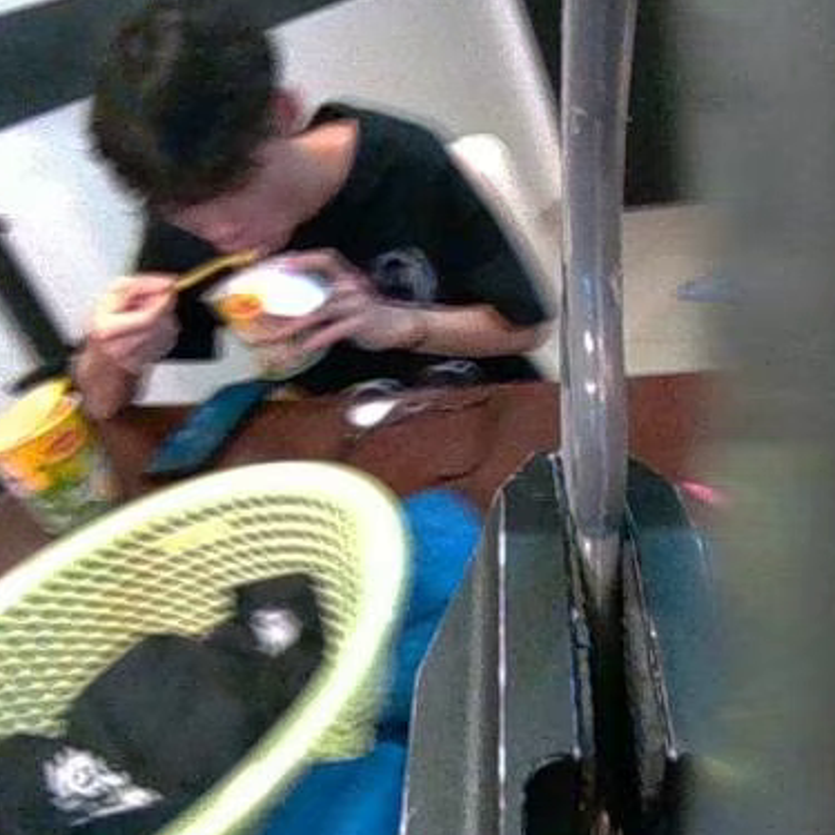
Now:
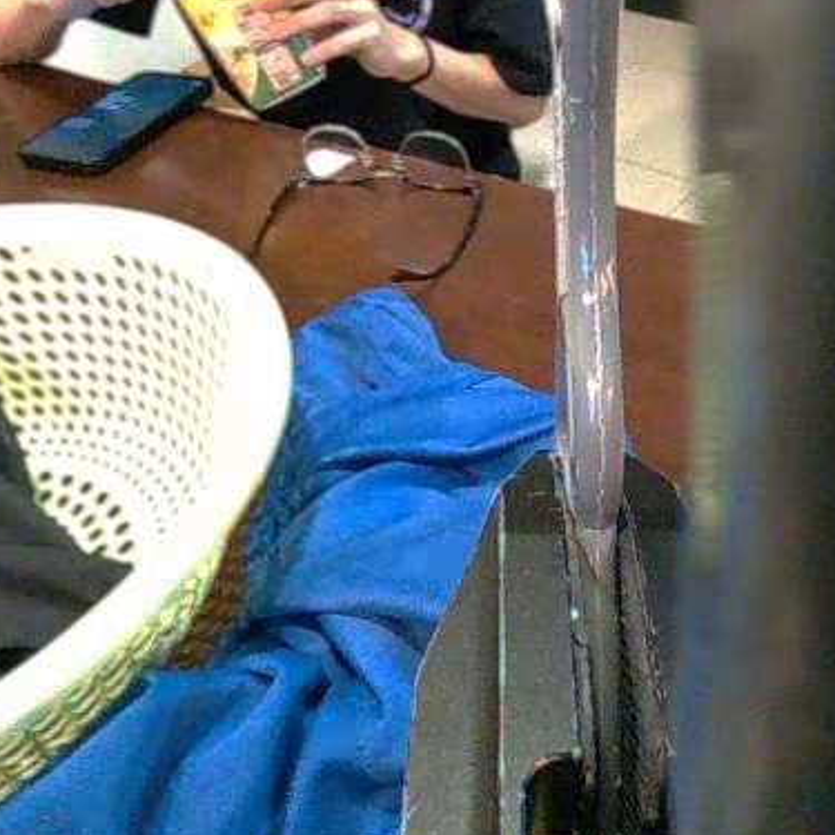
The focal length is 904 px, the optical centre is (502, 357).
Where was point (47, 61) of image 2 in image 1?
[143, 401]
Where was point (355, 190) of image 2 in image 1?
[396, 429]
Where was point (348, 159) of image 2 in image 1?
[387, 406]
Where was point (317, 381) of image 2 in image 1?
hidden
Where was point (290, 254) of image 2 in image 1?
hidden
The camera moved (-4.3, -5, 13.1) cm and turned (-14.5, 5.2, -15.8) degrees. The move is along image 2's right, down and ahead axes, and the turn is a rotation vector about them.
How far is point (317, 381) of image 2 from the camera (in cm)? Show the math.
Same point in image 1: hidden, so can't triangulate
Depth by eye ≈ 40.2 cm
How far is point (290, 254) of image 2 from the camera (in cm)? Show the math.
Same point in image 1: hidden, so can't triangulate
Depth by eye ≈ 54.4 cm
